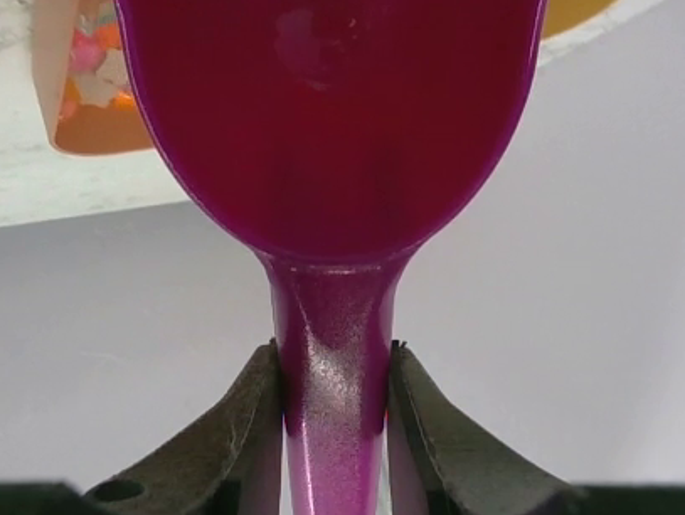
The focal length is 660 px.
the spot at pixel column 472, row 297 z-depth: 72.7 cm
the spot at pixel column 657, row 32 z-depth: 54.9 cm
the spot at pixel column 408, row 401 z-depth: 10.2 cm
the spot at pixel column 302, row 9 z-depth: 8.6 cm
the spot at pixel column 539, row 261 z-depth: 66.1 cm
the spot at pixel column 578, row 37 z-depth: 57.3 cm
